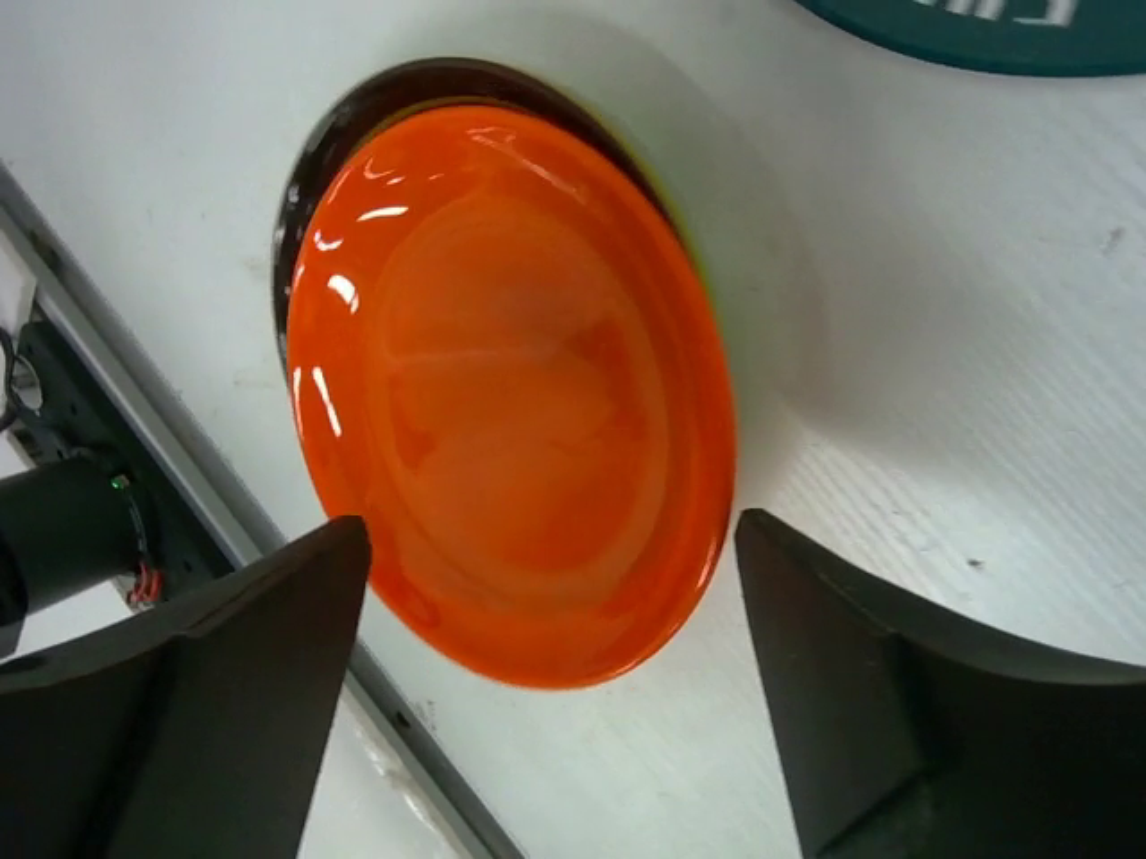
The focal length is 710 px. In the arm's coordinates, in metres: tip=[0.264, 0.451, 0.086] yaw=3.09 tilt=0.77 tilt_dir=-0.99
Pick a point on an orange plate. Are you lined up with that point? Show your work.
Orange plate: at (507, 358)
Where the gripper would land, going straight down: (632, 472)
Gap right in the picture ≈ -0.037 m
Gap up in the picture ≈ 0.026 m
Picture right, in the arm's axes = (cos(yaw), sin(yaw)) = (cos(3.09), sin(3.09)) = (-0.999, 0.052)
Picture up, in the arm's axes = (-sin(yaw), cos(yaw)) = (-0.052, -0.999)
Move = gap right × picture right + gap up × picture up = -0.037 × (-0.999, 0.052) + 0.026 × (-0.052, -0.999) = (0.036, -0.028) m
Goal = tip + move = (0.264, 0.451) + (0.036, -0.028) = (0.300, 0.423) m
Distance to move = √(0.036² + (-0.028)²) = 0.046 m
Lined up (within 0.02 m)? 0.046 ≥ 0.02, so no
